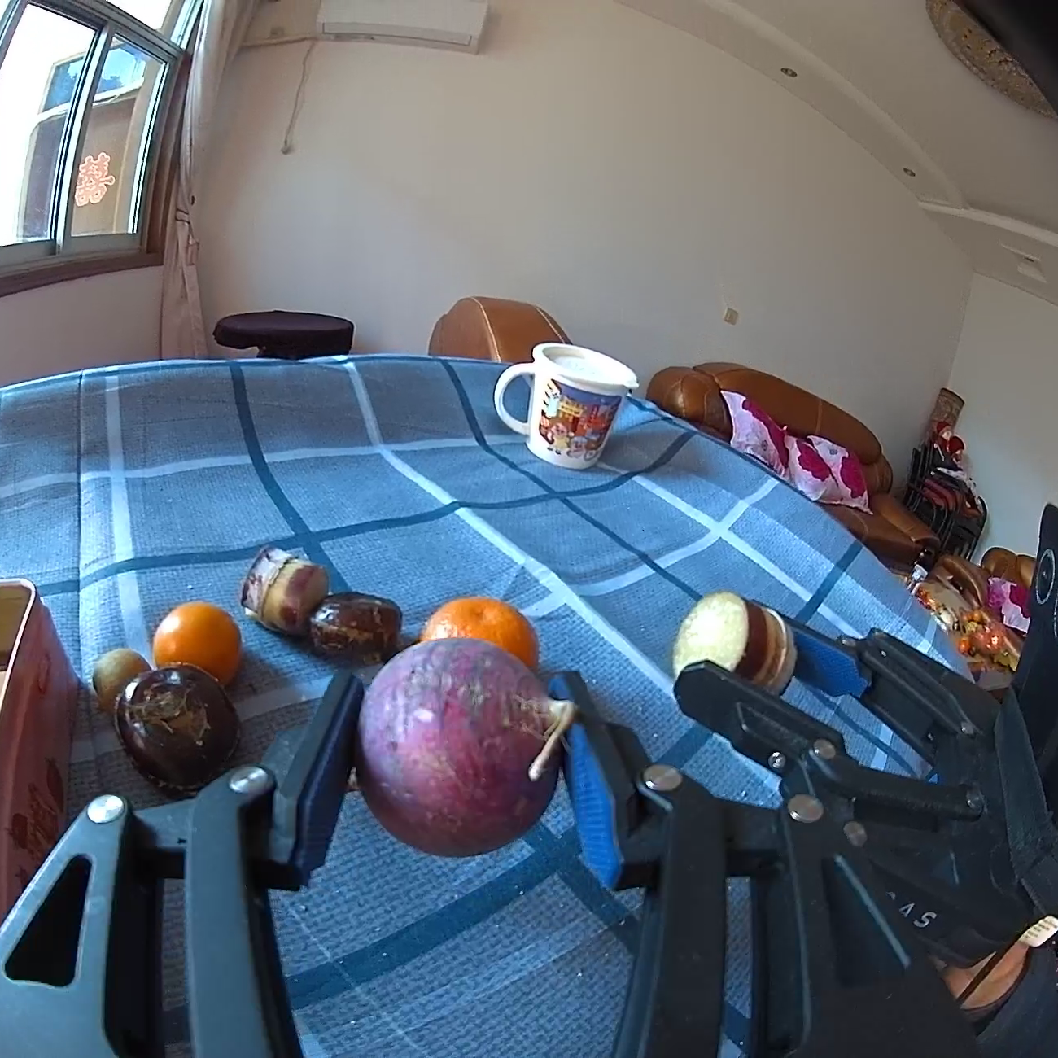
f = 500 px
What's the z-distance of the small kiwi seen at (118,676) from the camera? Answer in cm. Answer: About 14.4 cm.
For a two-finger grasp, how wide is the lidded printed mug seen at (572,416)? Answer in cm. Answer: Something like 11.2 cm.
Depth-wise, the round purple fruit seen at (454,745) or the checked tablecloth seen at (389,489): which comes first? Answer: the round purple fruit
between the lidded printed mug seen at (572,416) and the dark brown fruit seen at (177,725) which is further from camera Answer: The lidded printed mug is further.
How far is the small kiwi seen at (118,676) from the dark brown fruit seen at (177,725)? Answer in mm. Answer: Around 35 mm.
